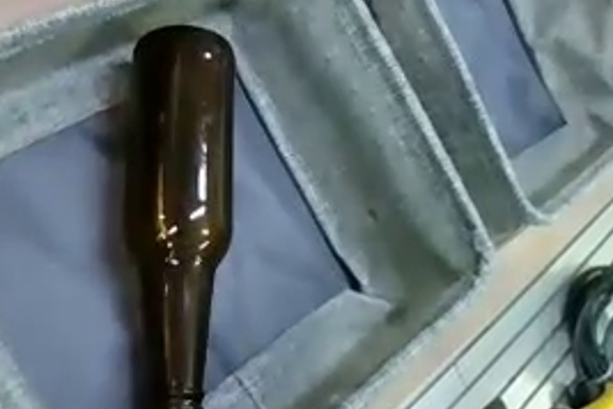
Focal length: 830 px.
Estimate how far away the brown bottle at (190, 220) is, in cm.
41.9
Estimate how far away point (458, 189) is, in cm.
46.1
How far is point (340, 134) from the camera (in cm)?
48.5
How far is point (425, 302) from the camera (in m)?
0.480
